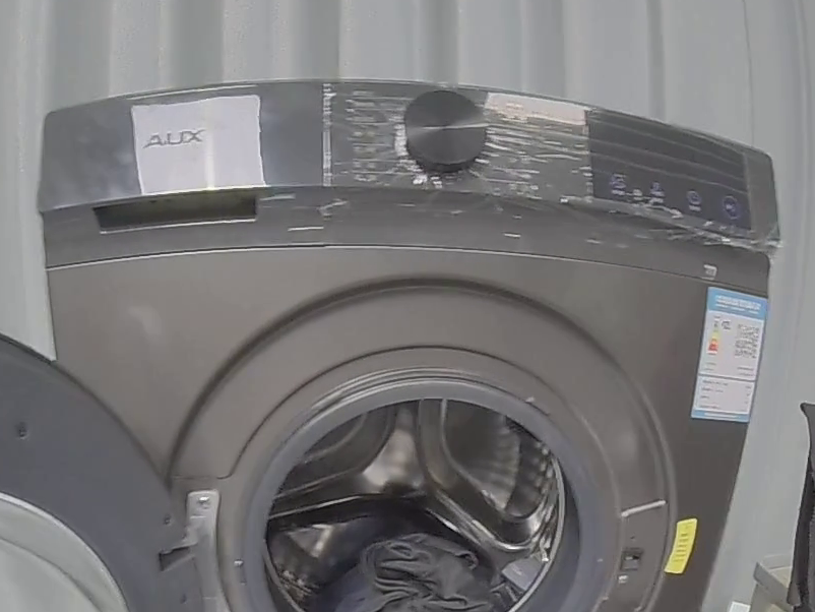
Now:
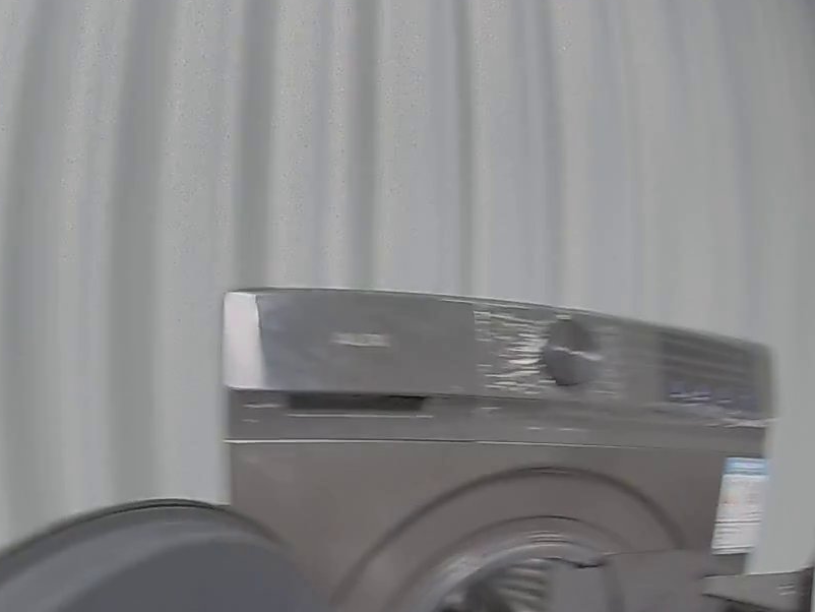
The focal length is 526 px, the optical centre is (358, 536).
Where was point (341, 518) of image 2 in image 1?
[171, 347]
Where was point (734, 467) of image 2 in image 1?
[720, 302]
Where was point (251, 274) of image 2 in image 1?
hidden
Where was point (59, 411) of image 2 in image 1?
[13, 289]
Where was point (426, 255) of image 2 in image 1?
hidden
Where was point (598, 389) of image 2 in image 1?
[492, 178]
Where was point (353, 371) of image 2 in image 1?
[166, 175]
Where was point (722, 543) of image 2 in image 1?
[706, 400]
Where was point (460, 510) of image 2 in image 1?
[319, 335]
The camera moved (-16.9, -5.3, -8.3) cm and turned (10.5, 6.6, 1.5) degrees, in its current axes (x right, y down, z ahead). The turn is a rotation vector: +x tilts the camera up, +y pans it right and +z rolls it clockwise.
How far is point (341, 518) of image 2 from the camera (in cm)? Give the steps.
Same point in image 1: (171, 347)
Lens distortion: too large to triangulate
Depth by eye ≈ 44.9 cm
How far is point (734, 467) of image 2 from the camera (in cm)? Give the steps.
Same point in image 1: (720, 302)
Lens distortion: too large to triangulate
Depth by eye ≈ 50.5 cm
